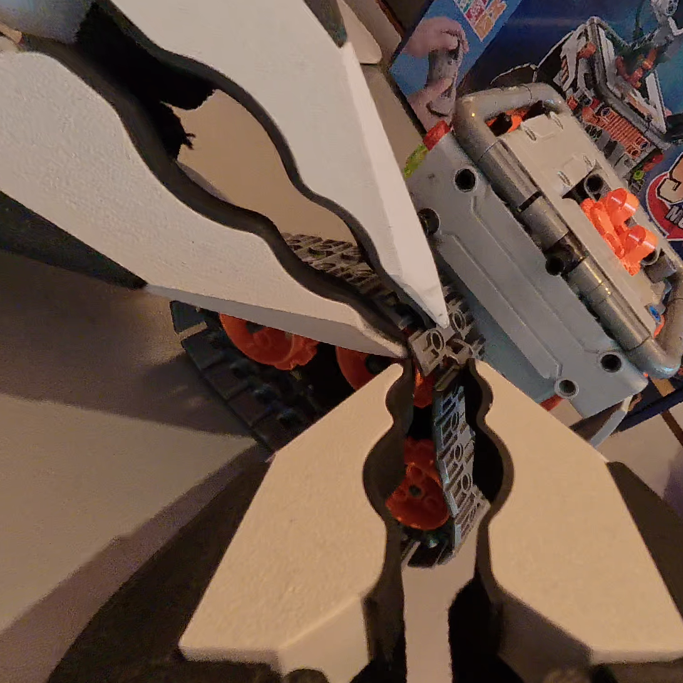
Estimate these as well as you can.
Comparing how far the spot at (391,55) and the spot at (543,271) are from the camera, the farther is the spot at (391,55).
The depth of the spot at (404,292) is 123mm.
The distance between the lens and the spot at (114,109) is 105mm.
